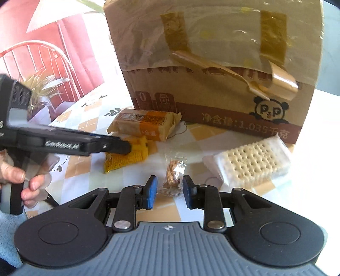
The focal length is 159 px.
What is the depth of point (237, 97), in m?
0.179
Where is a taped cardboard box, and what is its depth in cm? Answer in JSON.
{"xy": [212, 70], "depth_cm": 17.1}
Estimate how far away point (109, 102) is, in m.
0.383
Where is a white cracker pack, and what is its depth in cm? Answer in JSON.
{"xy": [251, 161], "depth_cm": 15.8}
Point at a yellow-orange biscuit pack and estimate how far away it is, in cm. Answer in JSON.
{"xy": [144, 123], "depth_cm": 22.9}
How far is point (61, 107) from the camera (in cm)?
45.3
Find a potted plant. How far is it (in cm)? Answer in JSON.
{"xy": [42, 84], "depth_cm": 36.7}
